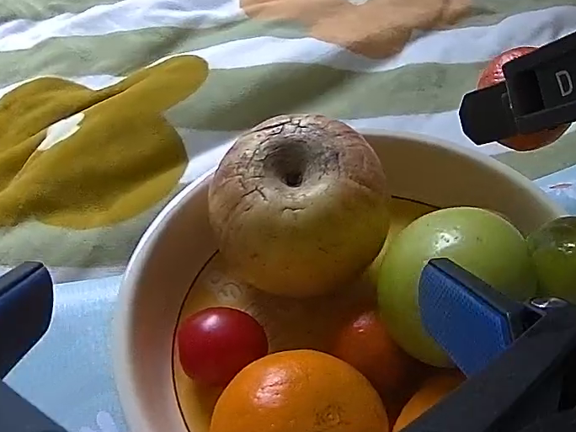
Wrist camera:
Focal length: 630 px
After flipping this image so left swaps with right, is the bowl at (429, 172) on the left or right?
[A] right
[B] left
B

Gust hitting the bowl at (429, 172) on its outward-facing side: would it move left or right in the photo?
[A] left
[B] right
A

